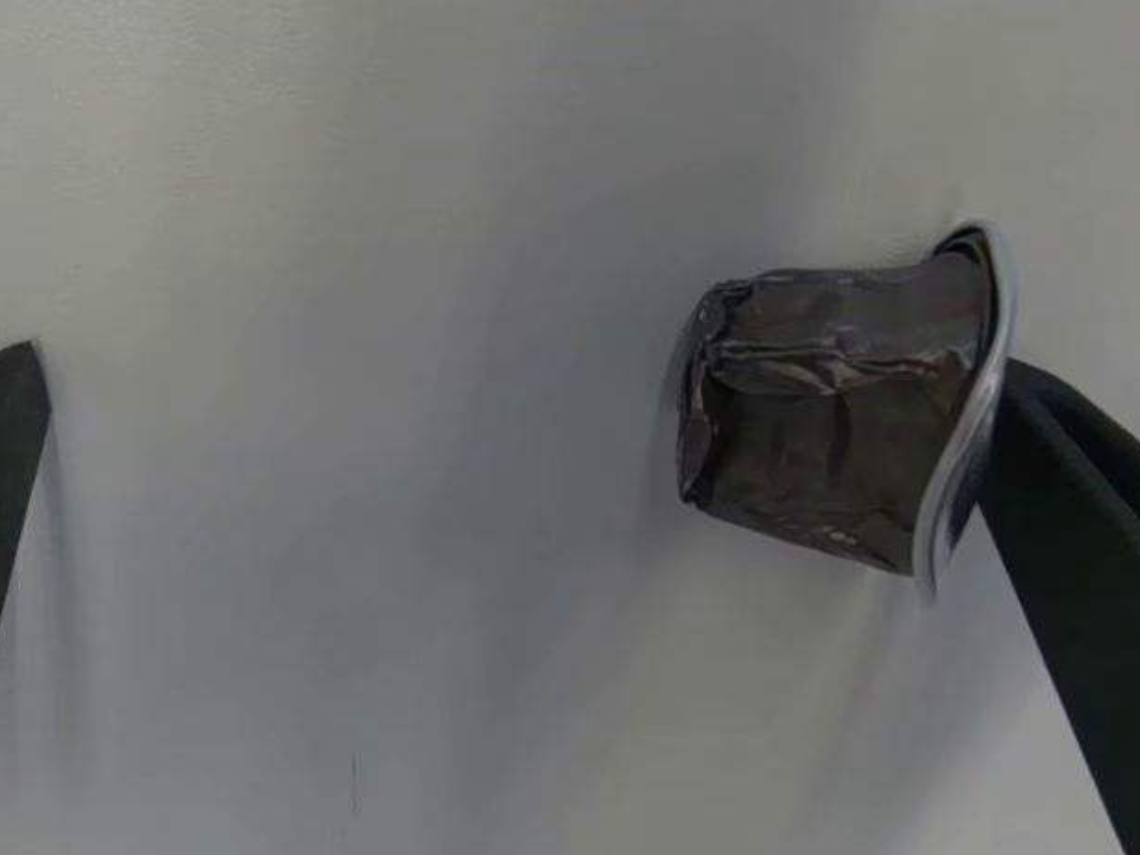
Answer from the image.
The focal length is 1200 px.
Q1. How wide is the coffee capsule, so I know how far to open the claw, in centimeters?
A1. 3.0 centimetres, roughly.

Q2. How much distance separates the camera from the coffee capsule, in centimeters?
A2. The coffee capsule sits about 10.7 centimetres away.

